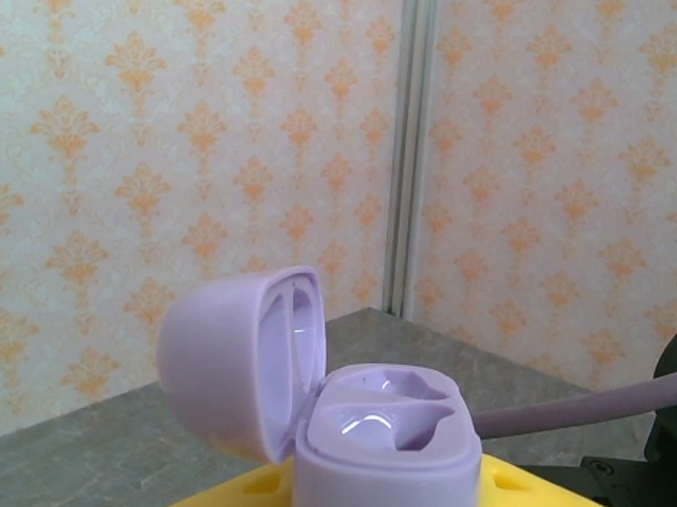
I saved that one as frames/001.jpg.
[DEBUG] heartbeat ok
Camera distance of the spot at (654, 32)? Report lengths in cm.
Approx. 62.7 cm.

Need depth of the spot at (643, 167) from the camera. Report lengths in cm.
Approx. 65.4 cm.

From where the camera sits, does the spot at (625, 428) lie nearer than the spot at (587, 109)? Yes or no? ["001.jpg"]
Yes.

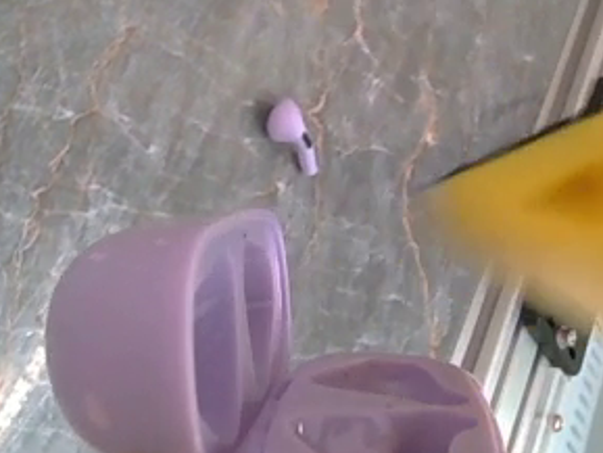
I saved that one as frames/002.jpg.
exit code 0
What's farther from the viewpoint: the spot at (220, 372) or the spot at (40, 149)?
The spot at (40, 149).

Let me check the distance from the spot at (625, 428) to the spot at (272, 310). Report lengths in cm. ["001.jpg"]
Approx. 64.2 cm.

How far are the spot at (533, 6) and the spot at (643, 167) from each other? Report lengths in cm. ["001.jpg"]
Approx. 25.0 cm.

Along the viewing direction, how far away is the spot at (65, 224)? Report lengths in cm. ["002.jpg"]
Approx. 24.3 cm.

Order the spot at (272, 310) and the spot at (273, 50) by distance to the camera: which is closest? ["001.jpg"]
The spot at (272, 310).

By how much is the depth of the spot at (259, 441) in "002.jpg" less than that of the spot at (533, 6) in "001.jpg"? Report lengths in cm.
65.6 cm.

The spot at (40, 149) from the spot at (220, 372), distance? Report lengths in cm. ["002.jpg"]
Approx. 18.2 cm.

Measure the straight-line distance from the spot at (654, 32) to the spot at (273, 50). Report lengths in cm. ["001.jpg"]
Approx. 43.8 cm.

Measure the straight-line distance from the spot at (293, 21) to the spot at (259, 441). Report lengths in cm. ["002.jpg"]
Approx. 27.0 cm.

